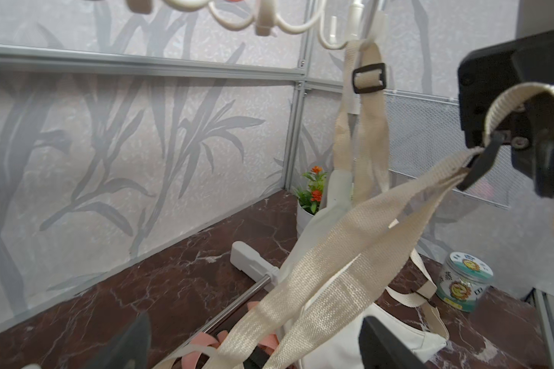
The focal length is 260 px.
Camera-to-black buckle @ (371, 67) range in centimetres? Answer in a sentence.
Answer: In camera coordinates, the black buckle @ (371, 67) has a depth of 28.2 cm.
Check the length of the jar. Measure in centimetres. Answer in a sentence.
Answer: At its longest, the jar measures roughly 11.1 cm.
